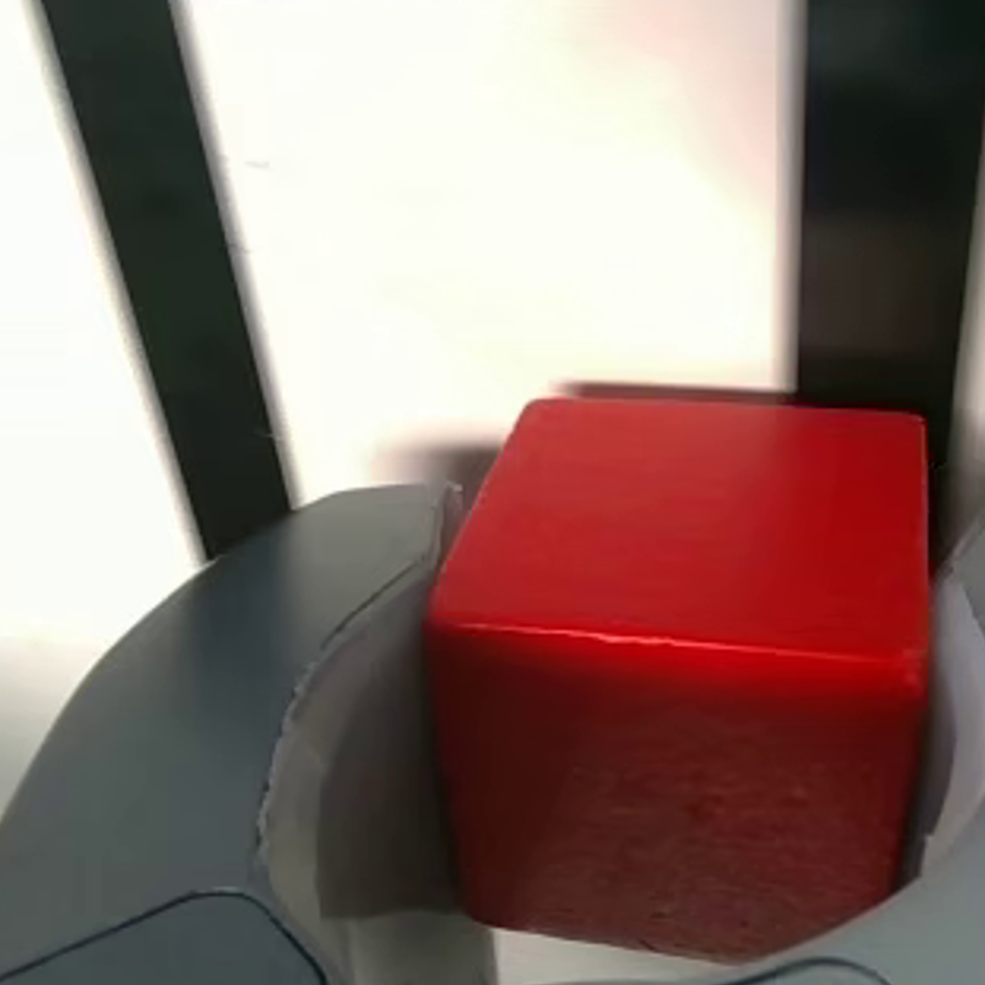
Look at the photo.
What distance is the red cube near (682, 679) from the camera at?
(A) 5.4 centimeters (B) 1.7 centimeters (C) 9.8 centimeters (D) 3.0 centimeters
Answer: (C)
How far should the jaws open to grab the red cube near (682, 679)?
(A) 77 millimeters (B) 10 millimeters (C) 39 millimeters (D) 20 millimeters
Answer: (C)
